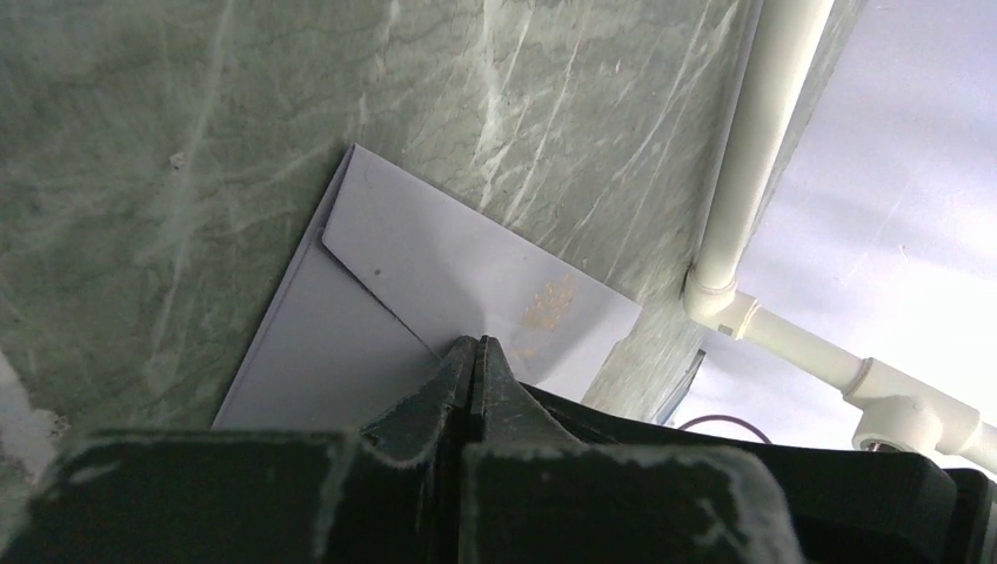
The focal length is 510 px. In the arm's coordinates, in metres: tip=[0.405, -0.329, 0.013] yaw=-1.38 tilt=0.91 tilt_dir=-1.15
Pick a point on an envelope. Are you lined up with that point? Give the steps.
Envelope: pixel (413, 275)
Going straight down, the gripper lands at: (465, 338)
Error right in the image ≈ -0.017 m
Error up in the image ≈ 0.036 m
Image right, in the arm's axes = (cos(yaw), sin(yaw)) = (cos(-1.38), sin(-1.38)) = (0.190, -0.982)
Image up, in the arm's axes = (-sin(yaw), cos(yaw)) = (0.982, 0.190)
Move = error right × image right + error up × image up = -0.017 × (0.190, -0.982) + 0.036 × (0.982, 0.190) = (0.032, 0.024) m
Target = tip + move = (0.405, -0.329) + (0.032, 0.024) = (0.437, -0.305) m
Length of the move = √(0.032² + 0.024²) = 0.040 m
Lined up (within 0.02 m)? 0.040 ≥ 0.02, so no
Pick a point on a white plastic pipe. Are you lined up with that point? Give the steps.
White plastic pipe: pixel (780, 73)
Going straight down, the gripper lands at: (465, 338)
Error right in the image ≈ 0.183 m
Error up in the image ≈ 0.038 m
Image right, in the arm's axes = (cos(yaw), sin(yaw)) = (cos(-1.38), sin(-1.38)) = (0.190, -0.982)
Image up, in the arm's axes = (-sin(yaw), cos(yaw)) = (0.982, 0.190)
Move = error right × image right + error up × image up = 0.183 × (0.190, -0.982) + 0.038 × (0.982, 0.190) = (0.072, -0.172) m
Target = tip + move = (0.405, -0.329) + (0.072, -0.172) = (0.477, -0.501) m
Length of the move = √(0.072² + (-0.172)²) = 0.186 m
Lined up (within 0.02 m)? 0.186 ≥ 0.02, so no
